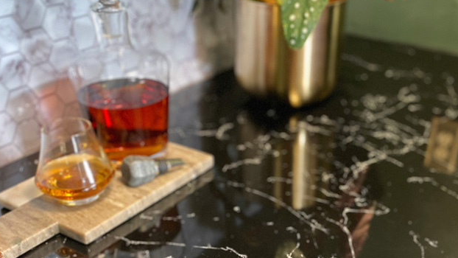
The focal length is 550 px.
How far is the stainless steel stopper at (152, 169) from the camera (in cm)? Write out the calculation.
Endpoints: (121, 163), (184, 163)
Physical span ≈ 10.3 cm
Span in pixels = 184 - 121 = 63 px
Depth = focal length * physical span / span in pixels = 550 * 10.3 / 63 = 89.9 cm
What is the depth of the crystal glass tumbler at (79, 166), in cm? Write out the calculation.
Endpoints: (75, 117), (75, 205)
Physical span ≈ 13.5 cm
Span in pixels = 205 - 117 = 88 px
Depth = focal length * physical span / span in pixels = 550 * 13.5 / 88 = 84.4 cm
